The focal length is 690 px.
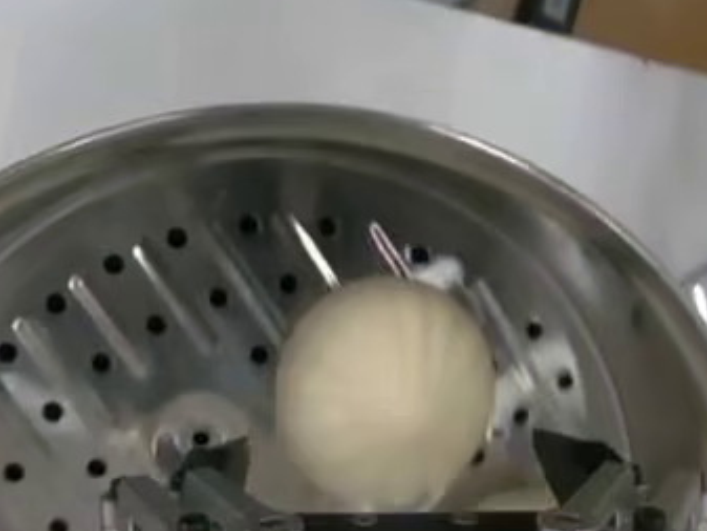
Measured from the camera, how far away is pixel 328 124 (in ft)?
0.576

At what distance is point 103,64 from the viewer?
36.8 cm

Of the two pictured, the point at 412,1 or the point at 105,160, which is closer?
the point at 105,160

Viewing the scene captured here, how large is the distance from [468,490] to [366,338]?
97 mm

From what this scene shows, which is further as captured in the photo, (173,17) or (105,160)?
(173,17)

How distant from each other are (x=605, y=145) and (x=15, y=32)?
13.22 inches

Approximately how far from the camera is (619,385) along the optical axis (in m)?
0.258

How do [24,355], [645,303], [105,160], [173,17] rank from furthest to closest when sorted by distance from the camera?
[173,17]
[24,355]
[645,303]
[105,160]

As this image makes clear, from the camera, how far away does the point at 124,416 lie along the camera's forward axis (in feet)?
0.785

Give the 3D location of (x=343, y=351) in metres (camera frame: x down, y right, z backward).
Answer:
(0.027, -0.003, -0.213)

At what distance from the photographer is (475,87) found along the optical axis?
405 millimetres

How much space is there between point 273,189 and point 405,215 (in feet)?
0.158

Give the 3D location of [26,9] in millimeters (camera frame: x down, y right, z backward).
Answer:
(-131, -167, -360)

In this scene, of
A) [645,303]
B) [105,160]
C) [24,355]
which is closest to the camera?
[105,160]

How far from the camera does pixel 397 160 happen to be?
237 mm

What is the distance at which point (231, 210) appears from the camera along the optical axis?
23.9 cm

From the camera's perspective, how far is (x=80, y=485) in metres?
0.238

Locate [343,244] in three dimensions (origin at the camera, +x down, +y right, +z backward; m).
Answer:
(-0.007, -0.004, -0.248)

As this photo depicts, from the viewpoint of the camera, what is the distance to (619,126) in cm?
42.3

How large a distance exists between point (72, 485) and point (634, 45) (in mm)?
1207

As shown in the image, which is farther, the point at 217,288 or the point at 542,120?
the point at 542,120

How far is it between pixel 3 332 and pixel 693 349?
217 millimetres

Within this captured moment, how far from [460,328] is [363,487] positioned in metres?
0.060
